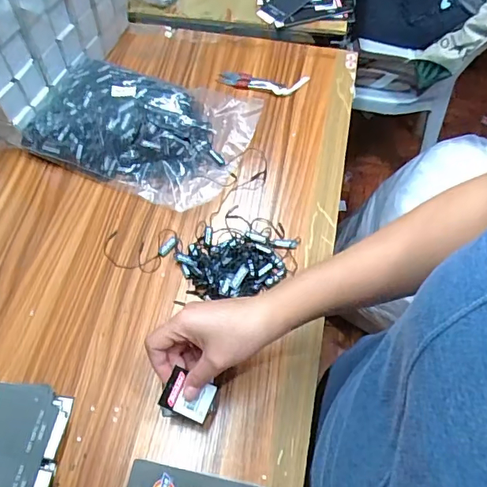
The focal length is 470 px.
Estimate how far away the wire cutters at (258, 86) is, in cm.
67.7
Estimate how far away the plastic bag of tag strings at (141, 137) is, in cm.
61.1
